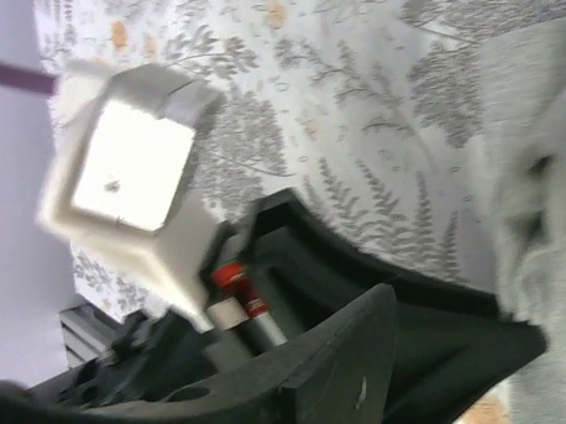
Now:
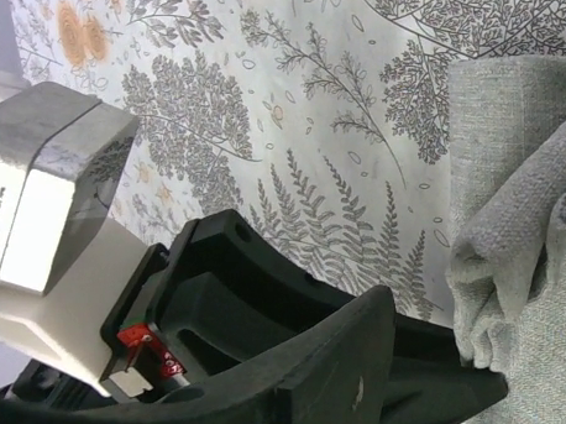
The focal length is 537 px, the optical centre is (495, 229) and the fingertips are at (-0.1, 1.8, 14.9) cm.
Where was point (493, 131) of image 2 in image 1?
[523, 91]
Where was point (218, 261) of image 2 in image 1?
[289, 222]
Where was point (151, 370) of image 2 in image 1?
[244, 304]
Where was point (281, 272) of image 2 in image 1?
[335, 242]
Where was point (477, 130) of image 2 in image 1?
[509, 93]
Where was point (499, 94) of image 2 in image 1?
[527, 58]
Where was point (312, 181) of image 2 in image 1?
[345, 184]
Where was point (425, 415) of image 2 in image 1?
[473, 370]
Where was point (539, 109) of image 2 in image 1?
[562, 65]
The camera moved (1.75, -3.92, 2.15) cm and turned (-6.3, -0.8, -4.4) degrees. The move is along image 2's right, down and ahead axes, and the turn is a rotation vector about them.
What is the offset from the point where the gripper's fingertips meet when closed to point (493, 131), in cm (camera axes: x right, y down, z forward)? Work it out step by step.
In image 1: (523, 91)
Lens distortion: small
Corrected for the turn = (523, 91) rotated by (6.3, 0.8, 4.4) degrees = (545, 29)
Disparity in y = 29 − 131 = -102 px
Pixels from centre = 29 − 229 = -200 px
Depth = (focal length × move down − pixels from centre × move ahead) ÷ disparity = (537 × (-3.92) − (-200) × 2.15) ÷ (-102) = (-2105.04 − (-430)) ÷ (-102) = -1675.04 ÷ (-102) = 16.4 cm
Right of the camera = (x − centre x) × depth ÷ focal length = (493 − 495) × 16.4 ÷ 537 = -0.1 cm
Down from the camera = (y − centre y) × depth ÷ focal length = (131 − 229) × 16.4 ÷ 537 = -3.0 cm
From the fingertips = (right, down, depth) − fingertips = (-0.1, -3.0, 16.4) − (-0.1, 1.8, 14.9) = (0.0, -4.8, 1.5) cm
Would the fingertips close on that exact spot? no
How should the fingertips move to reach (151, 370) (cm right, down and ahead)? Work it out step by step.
In image 1: (244, 304)
Lens distortion: small
Corrected for the turn = (244, 304) rotated by (6.3, 0.8, 4.4) degrees = (252, 225)
Disparity in y = 225 − 370 = -145 px
Pixels from centre = 225 − 229 = -4 px
Depth = (focal length × move down − pixels from centre × move ahead) ÷ disparity = (537 × (-3.92) − (-4) × 2.15) ÷ (-145) = (-2105.04 − (-8.6)) ÷ (-145) = -2096.44 ÷ (-145) = 14.5 cm
Right of the camera = (x − centre x) × depth ÷ focal length = (151 − 495) × 14.5 ÷ 537 = -9.3 cm
Down from the camera = (y − centre y) × depth ÷ focal length = (370 − 229) × 14.5 ÷ 537 = 3.8 cm
From the fingertips = (right, down, depth) − fingertips = (-9.3, 3.8, 14.5) − (-0.1, 1.8, 14.9) = (-9.2, 2.0, -0.4) cm
Would the fingertips close on that exact spot? no
